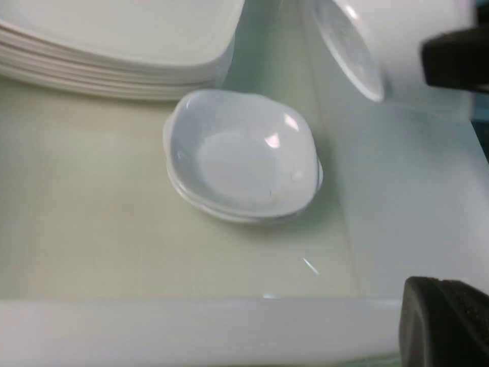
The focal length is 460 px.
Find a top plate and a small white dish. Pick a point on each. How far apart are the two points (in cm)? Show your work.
Top plate: pixel (125, 31), depth ≈ 36.8 cm
Small white dish: pixel (238, 141), depth ≈ 39.8 cm
Difference in the image plane ≈ 12.2 cm
Depth difference = 39.8 - 36.8 = 3.0 cm
Total distance = sqrt(difference in the image plane^2 + depth difference^2) = sqrt(12.2^2 + 3.0^2) = 12.6 cm
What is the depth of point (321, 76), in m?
0.48
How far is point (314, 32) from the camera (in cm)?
51.0
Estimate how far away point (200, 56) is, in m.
0.37
